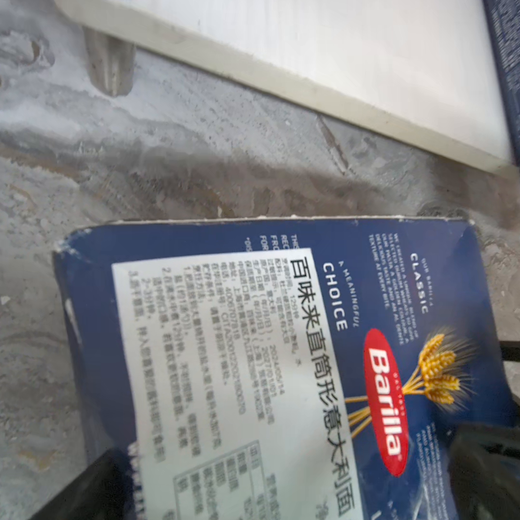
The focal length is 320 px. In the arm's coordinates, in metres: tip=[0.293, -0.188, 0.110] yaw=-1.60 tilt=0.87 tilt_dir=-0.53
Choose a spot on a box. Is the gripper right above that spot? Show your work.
Box: pixel (288, 377)
Spot straight below the gripper: (291, 455)
Offset right in the picture ≈ -0.001 m
Offset up in the picture ≈ 0.021 m
Picture right, in the arm's axes = (cos(yaw), sin(yaw)) = (cos(-1.60), sin(-1.60)) = (-0.029, -1.000)
Picture up, in the arm's axes = (-sin(yaw), cos(yaw)) = (1.000, -0.029)
Move = offset right × picture right + offset up × picture up = -0.001 × (-0.029, -1.000) + 0.021 × (1.000, -0.029) = (0.021, 0.000) m
Goal = tip + move = (0.293, -0.188) + (0.021, 0.000) = (0.314, -0.188) m
Length of the move = √(0.021² + 0.000²) = 0.021 m
Lined up (within 0.02 m)? 0.021 ≥ 0.02, so no
